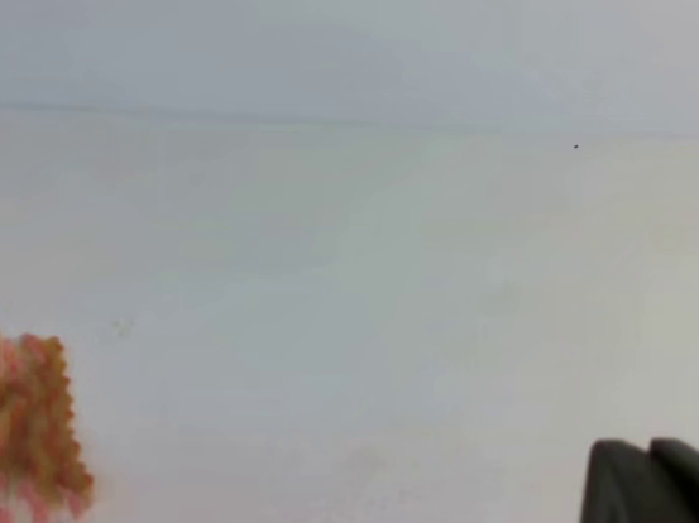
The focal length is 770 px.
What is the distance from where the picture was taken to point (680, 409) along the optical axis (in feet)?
1.29

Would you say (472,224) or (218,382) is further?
(472,224)

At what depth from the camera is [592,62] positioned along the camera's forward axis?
0.63 m

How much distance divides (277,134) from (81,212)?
175 millimetres

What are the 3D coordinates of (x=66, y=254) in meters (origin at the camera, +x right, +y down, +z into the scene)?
(-0.160, -0.004, 0.433)

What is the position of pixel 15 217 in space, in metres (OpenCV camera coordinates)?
(-0.198, -0.026, 0.454)

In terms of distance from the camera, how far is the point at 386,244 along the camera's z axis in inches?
19.13

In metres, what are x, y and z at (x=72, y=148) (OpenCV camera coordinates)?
(-0.190, -0.077, 0.529)

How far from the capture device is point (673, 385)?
40.9cm

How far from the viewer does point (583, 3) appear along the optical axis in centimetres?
61.3

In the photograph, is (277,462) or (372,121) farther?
(372,121)

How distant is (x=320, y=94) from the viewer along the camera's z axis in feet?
2.02

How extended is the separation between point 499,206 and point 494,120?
131 mm

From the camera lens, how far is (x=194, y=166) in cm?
53.4

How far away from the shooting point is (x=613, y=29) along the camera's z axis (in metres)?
0.63

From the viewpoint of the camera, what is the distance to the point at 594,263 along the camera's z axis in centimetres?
49.7

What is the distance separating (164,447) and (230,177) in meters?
0.24

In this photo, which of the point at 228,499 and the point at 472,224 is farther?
the point at 472,224

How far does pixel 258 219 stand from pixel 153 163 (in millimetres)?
94

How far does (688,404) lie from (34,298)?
341mm

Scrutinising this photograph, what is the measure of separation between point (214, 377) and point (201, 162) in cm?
21.3
